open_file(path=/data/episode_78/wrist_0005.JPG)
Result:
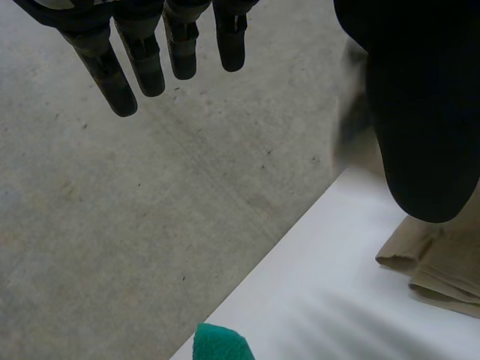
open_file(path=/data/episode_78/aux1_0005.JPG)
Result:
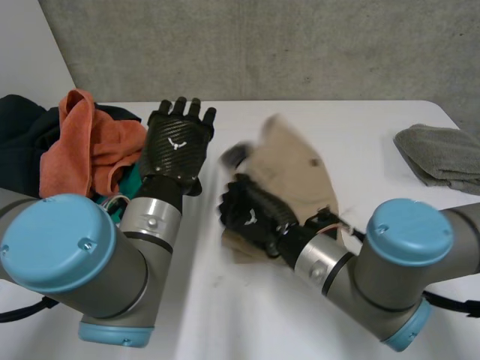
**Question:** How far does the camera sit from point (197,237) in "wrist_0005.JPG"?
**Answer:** The scene depth at point (197,237) in "wrist_0005.JPG" is 26.1 inches.

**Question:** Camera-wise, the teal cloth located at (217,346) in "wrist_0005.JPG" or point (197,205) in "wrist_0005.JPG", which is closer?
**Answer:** Looking at the teal cloth located at (217,346) in "wrist_0005.JPG" and point (197,205) in "wrist_0005.JPG", the camera sits closer to the teal cloth located at (217,346) in "wrist_0005.JPG".

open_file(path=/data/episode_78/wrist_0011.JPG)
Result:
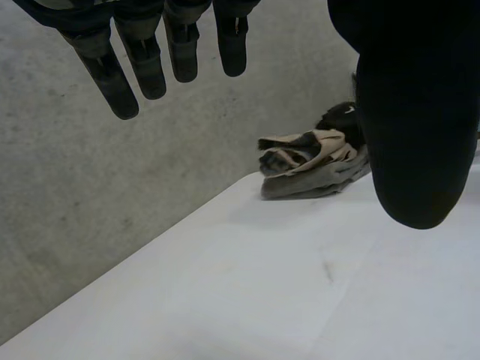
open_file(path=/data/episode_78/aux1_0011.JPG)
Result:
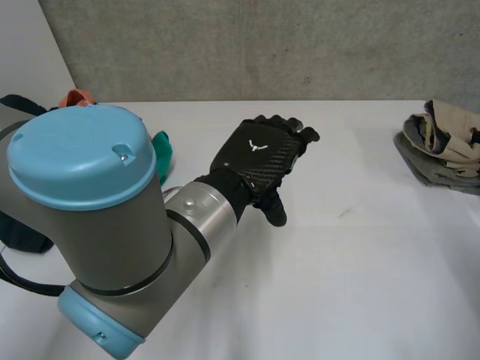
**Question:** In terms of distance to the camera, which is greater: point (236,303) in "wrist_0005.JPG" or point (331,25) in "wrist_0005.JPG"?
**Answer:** Of point (236,303) in "wrist_0005.JPG" and point (331,25) in "wrist_0005.JPG", the one sitting further away is point (331,25) in "wrist_0005.JPG".

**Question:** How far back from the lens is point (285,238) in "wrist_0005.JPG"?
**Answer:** Seen from the camera, point (285,238) in "wrist_0005.JPG" lies at a depth of 26.5 inches.

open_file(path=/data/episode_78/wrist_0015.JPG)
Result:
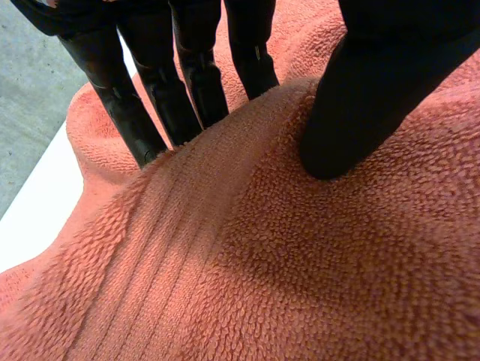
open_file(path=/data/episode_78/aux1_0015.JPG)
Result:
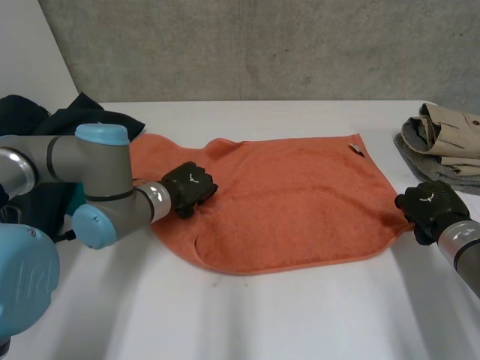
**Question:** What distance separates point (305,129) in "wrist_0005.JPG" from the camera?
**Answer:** Point (305,129) in "wrist_0005.JPG" appears at a camera distance of 29.3 inches.

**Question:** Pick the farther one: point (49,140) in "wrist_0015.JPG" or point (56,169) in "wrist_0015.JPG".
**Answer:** Of point (49,140) in "wrist_0015.JPG" and point (56,169) in "wrist_0015.JPG", the camera is farther from point (49,140) in "wrist_0015.JPG".

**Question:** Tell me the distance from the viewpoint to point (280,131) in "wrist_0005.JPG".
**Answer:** The camera sees point (280,131) in "wrist_0005.JPG" at a depth of 28.7 inches.

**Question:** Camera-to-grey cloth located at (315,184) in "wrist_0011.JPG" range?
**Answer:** In camera coordinates, the grey cloth located at (315,184) in "wrist_0011.JPG" has a depth of 22.2 inches.

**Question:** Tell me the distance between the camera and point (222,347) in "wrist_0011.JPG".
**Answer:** The z-distance from the camera to point (222,347) in "wrist_0011.JPG" is 12.5 inches.

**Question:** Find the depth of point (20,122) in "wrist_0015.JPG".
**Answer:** Point (20,122) in "wrist_0015.JPG" sits 18.4 inches from the camera.

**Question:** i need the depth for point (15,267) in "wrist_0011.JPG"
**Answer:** Point (15,267) in "wrist_0011.JPG" lies at roughly 22.0 inches from the camera.

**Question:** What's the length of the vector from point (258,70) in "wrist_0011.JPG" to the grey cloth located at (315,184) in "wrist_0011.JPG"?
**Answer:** Between point (258,70) in "wrist_0011.JPG" and the grey cloth located at (315,184) in "wrist_0011.JPG", the distance is 25.9 inches.

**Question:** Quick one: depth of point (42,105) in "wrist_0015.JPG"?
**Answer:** The z-distance from the camera to point (42,105) in "wrist_0015.JPG" is 19.4 inches.

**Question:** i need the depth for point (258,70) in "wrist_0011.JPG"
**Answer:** Point (258,70) in "wrist_0011.JPG" has a depth from the camera of 42.2 inches.

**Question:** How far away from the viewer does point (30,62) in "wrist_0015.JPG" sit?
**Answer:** The range from the camera to point (30,62) in "wrist_0015.JPG" is 18.9 inches.

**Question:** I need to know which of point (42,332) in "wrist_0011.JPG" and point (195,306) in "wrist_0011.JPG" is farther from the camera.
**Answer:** Out of point (42,332) in "wrist_0011.JPG" and point (195,306) in "wrist_0011.JPG", the one further from the camera is point (42,332) in "wrist_0011.JPG".

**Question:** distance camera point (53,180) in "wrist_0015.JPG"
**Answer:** The camera is separated from point (53,180) in "wrist_0015.JPG" by 14.3 inches.

